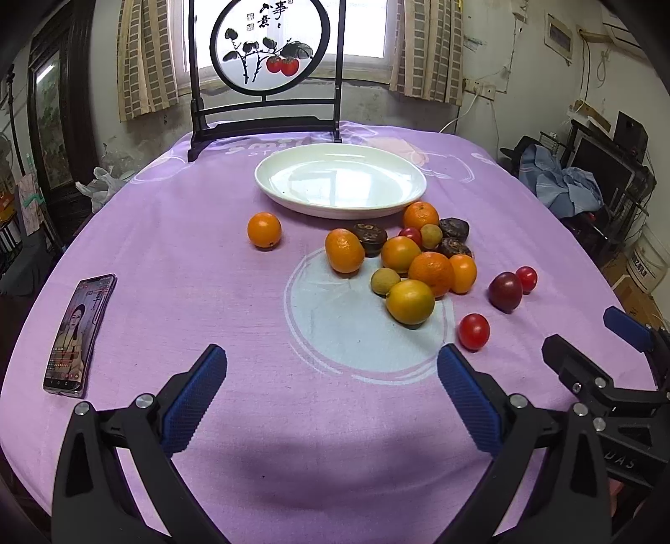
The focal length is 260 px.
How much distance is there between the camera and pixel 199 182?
0.393 metres

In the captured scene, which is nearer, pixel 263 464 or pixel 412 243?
pixel 263 464

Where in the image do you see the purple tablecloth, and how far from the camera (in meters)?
[176,259], 0.259 meters

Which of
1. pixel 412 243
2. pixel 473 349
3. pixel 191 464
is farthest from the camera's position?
pixel 412 243

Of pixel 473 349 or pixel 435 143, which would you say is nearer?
pixel 473 349

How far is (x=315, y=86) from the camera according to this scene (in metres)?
0.939

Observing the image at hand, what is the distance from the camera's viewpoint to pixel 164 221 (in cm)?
31.0

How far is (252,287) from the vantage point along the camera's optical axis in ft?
0.777

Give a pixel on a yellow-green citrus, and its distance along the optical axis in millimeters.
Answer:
(410, 301), 196 millimeters

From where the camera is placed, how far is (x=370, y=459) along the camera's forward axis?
135 mm

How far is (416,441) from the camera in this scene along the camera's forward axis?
0.466ft

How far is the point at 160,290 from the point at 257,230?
0.124 meters

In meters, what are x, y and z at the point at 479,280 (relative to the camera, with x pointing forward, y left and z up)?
(0.254, -0.165, -0.005)

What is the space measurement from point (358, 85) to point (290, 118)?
26.94 inches

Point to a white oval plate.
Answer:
(284, 167)

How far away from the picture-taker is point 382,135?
1.893 feet

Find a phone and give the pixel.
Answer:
(79,334)

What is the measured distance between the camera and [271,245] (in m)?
0.272

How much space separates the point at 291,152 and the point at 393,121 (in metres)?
0.921

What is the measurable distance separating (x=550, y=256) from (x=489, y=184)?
217mm

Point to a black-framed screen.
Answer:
(268, 46)

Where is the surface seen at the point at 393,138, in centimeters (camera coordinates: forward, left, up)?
(55.6, -15.4, 33.7)
